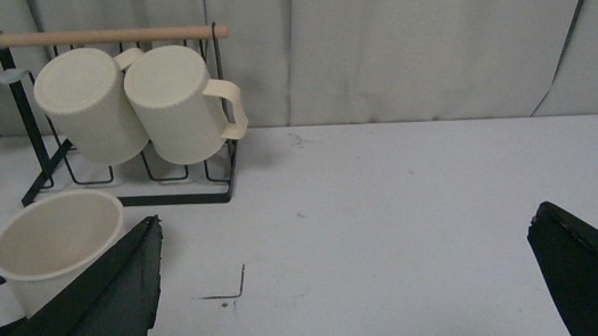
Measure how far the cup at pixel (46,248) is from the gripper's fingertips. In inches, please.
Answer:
Approx. 14.2 inches
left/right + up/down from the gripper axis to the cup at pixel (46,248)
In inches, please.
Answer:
8.4 inches left, 8.5 inches down
